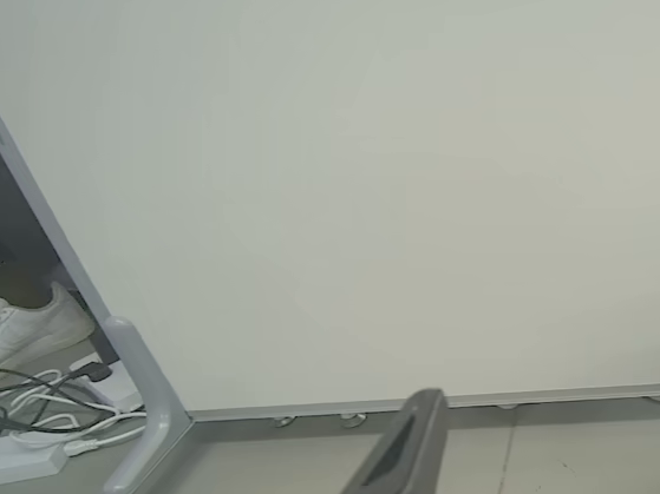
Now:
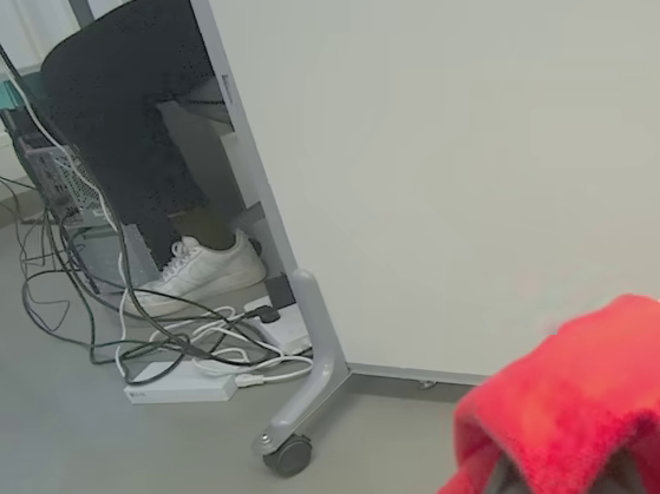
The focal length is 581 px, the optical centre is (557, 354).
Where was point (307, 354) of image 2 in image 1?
[143, 408]
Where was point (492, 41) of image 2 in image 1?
[282, 50]
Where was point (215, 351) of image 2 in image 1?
[38, 421]
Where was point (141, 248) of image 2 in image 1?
out of view
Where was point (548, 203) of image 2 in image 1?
[373, 214]
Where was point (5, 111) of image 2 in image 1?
out of view
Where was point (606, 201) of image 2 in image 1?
[433, 205]
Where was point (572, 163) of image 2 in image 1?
[390, 170]
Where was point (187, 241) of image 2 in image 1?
out of view
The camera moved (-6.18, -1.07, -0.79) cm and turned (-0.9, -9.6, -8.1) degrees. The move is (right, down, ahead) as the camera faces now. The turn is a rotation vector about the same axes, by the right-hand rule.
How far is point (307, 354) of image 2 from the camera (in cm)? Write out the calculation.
Match in image 1: (143, 408)
Lens distortion: small
Without the rotation = (143, 408) rotated by (0.9, 9.6, 8.1) degrees = (273, 347)
Parallax in x = 273 - 307 = -34 px
Pixels from centre = 273 - 557 = -284 px
Depth = (focal length × move right - pixels from centre × move ahead) / parallax = (581 × (-6.18) - (-284) × (-0.79)) / (-34) = (-3590.58 - 224.36) / (-34) = -3814.94 / (-34) = 112.2 cm
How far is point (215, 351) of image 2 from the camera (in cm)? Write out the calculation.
Match in image 1: (38, 421)
Lens distortion: too large to triangulate
Depth ≈ 114.0 cm
